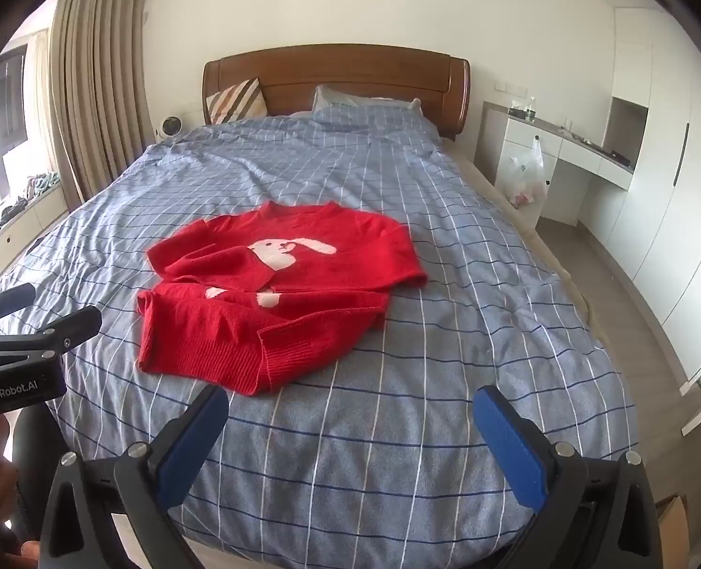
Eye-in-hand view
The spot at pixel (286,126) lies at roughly 128.1 cm from the camera.
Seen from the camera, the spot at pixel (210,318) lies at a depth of 30.3 cm.
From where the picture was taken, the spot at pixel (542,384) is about 26.5 cm away.
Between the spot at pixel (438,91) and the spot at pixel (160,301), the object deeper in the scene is the spot at pixel (438,91).
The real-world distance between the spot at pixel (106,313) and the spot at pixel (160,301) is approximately 13.8 cm.
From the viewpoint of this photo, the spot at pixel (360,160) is 89.4 cm away.
